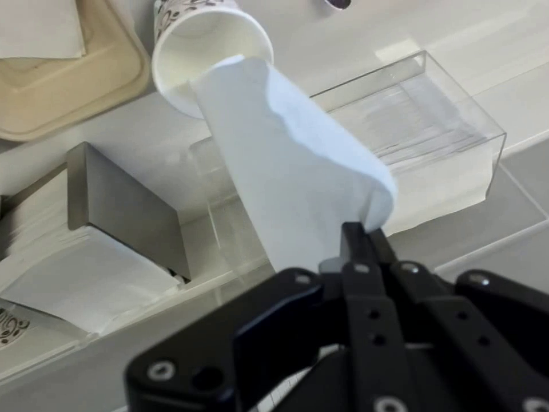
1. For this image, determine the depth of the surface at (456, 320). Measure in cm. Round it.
The depth is 9 cm.
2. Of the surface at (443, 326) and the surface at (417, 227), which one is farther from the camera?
The surface at (417, 227) sits farther back.
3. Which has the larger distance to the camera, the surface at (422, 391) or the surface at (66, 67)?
The surface at (66, 67), it's more distant.
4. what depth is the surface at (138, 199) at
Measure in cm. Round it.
Roughly 49 cm.
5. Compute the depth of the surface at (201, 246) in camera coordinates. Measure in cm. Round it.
Around 56 cm.
